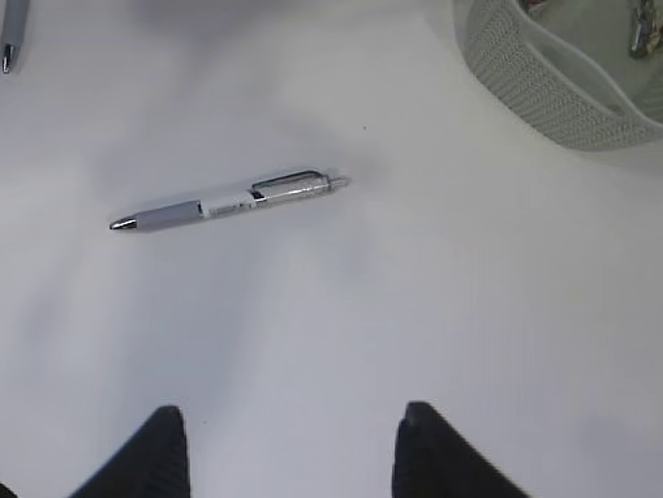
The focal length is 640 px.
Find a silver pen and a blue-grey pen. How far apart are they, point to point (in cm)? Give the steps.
Silver pen: at (302, 185), depth ≈ 40.0 cm
Blue-grey pen: at (20, 22), depth ≈ 38.9 cm
Gap across the image ≈ 19.6 cm
Depth gap = 40.0 − 38.9 = 1.1 cm
Total distance = √(gap across the image² + depth gap²) = √(19.6² + 1.1²) = 19.6 cm
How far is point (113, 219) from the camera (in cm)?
39.0
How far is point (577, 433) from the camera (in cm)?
41.6
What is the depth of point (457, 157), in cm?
42.5
